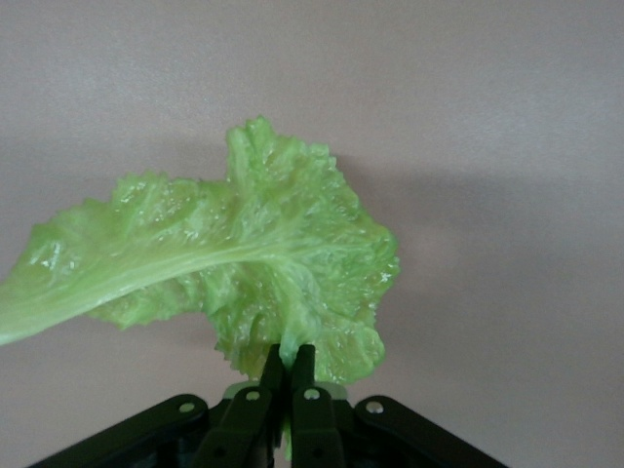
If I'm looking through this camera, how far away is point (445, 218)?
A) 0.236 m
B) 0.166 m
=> A)
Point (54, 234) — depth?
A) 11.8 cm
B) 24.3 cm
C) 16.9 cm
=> A)
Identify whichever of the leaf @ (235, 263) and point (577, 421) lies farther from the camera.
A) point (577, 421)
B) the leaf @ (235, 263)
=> A)
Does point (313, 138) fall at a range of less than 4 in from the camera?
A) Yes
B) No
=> B)
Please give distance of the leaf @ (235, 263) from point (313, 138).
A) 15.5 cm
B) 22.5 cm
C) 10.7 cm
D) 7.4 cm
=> C)
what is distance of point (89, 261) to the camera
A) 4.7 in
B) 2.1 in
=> A)
